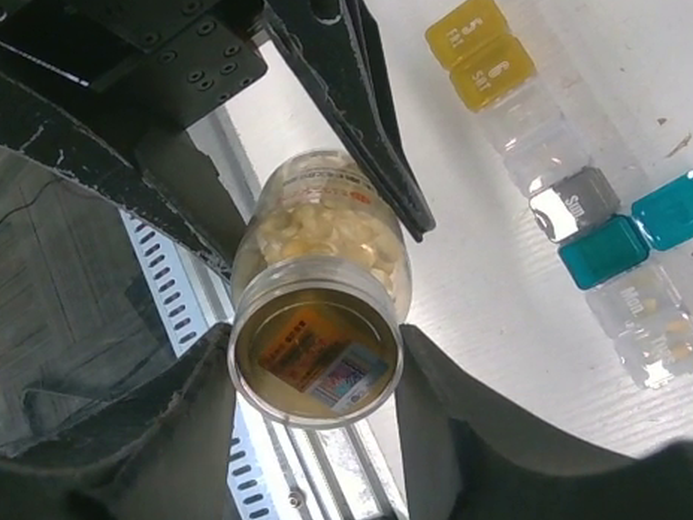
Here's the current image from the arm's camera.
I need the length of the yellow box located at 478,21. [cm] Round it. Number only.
4
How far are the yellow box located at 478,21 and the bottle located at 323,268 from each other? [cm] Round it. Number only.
25
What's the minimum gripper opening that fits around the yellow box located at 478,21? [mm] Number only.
26
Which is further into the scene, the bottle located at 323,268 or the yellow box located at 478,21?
yellow box
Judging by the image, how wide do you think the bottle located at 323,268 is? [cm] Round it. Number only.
5
